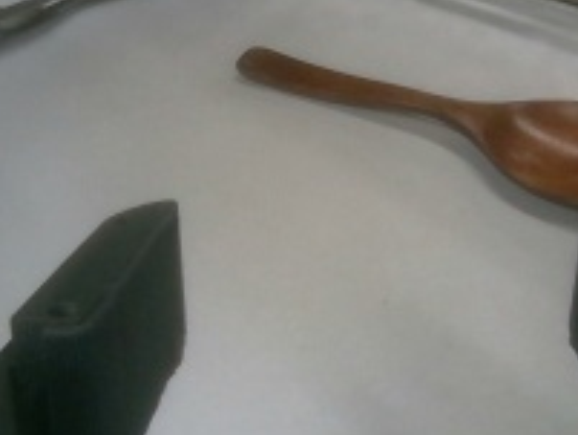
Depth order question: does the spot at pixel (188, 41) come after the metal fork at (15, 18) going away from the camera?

nope

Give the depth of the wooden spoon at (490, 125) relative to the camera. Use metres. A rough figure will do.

I'd estimate 0.21 m.

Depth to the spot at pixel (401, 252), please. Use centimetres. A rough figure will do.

Depth: 20 cm.

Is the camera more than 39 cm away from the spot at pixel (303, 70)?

nope

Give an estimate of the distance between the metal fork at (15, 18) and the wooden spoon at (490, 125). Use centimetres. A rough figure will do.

Approximately 28 cm.

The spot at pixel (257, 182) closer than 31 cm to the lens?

yep

